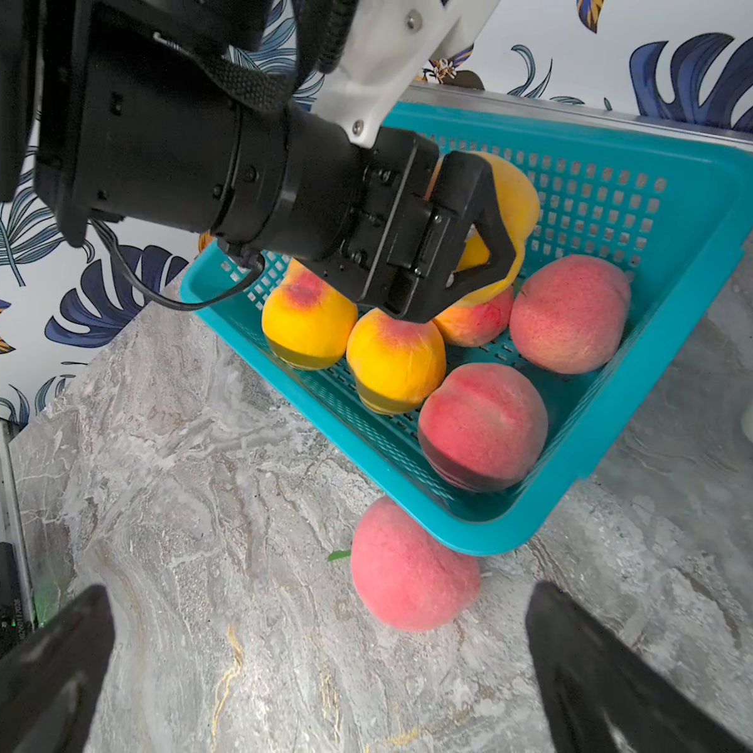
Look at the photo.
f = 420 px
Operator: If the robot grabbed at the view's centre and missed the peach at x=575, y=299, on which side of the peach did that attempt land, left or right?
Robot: left
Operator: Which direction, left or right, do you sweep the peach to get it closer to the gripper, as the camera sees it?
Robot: left
